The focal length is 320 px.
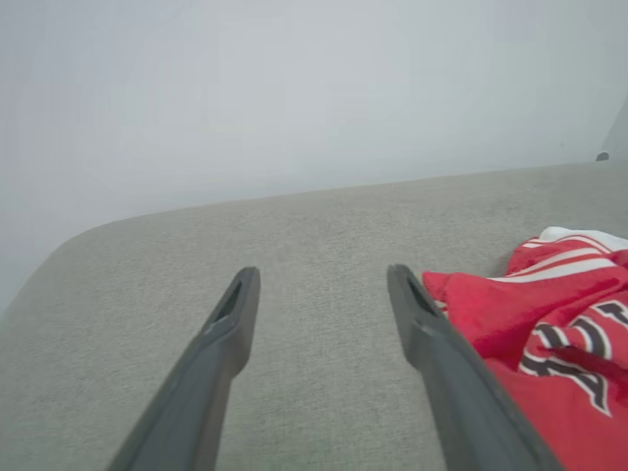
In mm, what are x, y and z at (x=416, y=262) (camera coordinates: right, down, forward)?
(102, 27, 320)

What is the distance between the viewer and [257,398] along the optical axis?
236 mm

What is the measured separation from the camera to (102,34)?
16.78 inches

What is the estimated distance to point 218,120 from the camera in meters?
0.52

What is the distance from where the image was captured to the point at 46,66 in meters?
0.45

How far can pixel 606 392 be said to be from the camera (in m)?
0.15

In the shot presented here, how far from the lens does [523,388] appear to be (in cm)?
15.4

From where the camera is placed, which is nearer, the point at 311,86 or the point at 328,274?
the point at 328,274

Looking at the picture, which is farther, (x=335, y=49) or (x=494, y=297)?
(x=335, y=49)

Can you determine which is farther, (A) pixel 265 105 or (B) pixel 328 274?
(A) pixel 265 105

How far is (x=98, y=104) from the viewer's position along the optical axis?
49.2cm

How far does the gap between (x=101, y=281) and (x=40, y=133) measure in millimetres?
330

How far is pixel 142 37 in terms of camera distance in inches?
17.07

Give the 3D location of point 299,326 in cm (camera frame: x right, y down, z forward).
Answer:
(-1.3, 7.7, 27.8)

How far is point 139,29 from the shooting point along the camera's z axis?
1.397 feet

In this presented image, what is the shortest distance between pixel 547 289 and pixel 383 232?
0.628ft

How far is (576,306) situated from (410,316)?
0.15 m

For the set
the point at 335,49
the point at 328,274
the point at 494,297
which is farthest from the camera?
the point at 335,49

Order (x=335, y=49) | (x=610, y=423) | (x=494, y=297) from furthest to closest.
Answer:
(x=335, y=49) > (x=494, y=297) > (x=610, y=423)

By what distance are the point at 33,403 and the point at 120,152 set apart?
0.41 meters

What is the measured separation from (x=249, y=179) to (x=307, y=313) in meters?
0.37

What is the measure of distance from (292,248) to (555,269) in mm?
240

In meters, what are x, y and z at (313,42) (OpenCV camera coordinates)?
(-0.001, -0.280, 0.455)
